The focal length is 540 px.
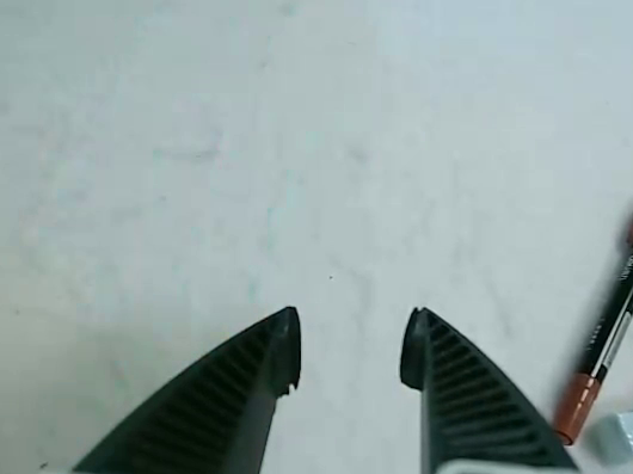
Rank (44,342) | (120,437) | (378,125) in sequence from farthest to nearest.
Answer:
(378,125), (44,342), (120,437)

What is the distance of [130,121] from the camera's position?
8.87 inches

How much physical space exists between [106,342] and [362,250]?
9.8cm

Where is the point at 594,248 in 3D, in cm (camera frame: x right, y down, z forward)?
(12.2, 0.5, 23.4)

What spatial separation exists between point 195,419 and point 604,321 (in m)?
0.18

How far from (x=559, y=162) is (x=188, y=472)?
226 millimetres

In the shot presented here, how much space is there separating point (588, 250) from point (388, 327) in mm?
102

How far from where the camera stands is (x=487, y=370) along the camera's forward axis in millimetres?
106

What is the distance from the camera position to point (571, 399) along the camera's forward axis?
0.19 m

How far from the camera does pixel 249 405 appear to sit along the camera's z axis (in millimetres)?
102

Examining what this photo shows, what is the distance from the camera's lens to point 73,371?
0.17 metres

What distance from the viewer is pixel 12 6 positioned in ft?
0.80

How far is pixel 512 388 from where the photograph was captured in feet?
0.33

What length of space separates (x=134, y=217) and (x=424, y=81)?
15.3cm

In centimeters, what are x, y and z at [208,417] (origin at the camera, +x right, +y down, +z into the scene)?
(-1.9, 3.2, 9.7)

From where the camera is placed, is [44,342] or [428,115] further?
[428,115]

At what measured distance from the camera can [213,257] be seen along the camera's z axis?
0.20 m

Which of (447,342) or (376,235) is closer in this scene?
(447,342)

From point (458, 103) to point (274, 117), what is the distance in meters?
0.09

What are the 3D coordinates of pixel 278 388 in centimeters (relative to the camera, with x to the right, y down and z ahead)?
(-0.8, 3.4, 12.1)

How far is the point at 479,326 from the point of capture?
0.678 feet

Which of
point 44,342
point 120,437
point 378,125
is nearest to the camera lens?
point 120,437

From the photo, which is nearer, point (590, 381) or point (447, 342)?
point (447, 342)
